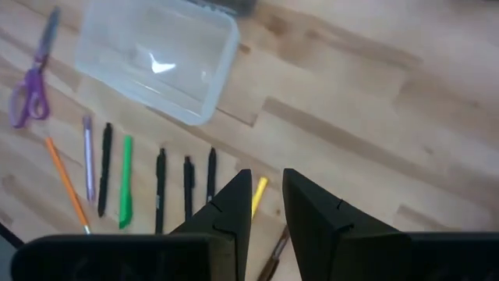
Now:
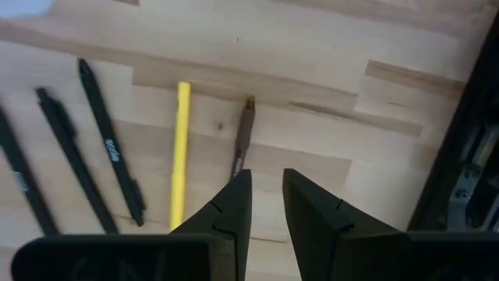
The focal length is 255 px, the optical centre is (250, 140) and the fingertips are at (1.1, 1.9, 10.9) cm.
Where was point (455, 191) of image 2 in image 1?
out of view
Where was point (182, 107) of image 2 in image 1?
[258, 191]
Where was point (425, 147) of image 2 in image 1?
out of view
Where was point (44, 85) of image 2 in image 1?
[190, 154]
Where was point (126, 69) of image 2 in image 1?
[233, 160]
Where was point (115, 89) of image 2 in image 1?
[224, 168]
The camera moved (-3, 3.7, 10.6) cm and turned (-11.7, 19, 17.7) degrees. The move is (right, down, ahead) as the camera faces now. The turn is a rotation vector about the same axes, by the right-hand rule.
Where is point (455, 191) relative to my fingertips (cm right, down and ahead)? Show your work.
Same point in image 1: out of view, so can't triangulate
Depth ≈ 22.4 cm
Right of the camera ≈ 18.3 cm
Down from the camera ≈ 4.5 cm
Offset = (right, down, depth) − fingertips = (18.3, 4.5, 22.4) − (1.1, 1.9, 10.9) = (17.2, 2.6, 11.5) cm
Between the fingers? no
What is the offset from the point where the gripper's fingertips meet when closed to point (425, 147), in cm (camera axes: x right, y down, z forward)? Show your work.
Same point in image 1: out of view, so can't triangulate
Depth ≈ 23.4 cm
Right of the camera ≈ 16.3 cm
Down from the camera ≈ 0.7 cm
Offset = (right, down, depth) − fingertips = (16.3, 0.7, 23.4) − (1.1, 1.9, 10.9) = (15.2, -1.2, 12.5) cm
Between the fingers? no
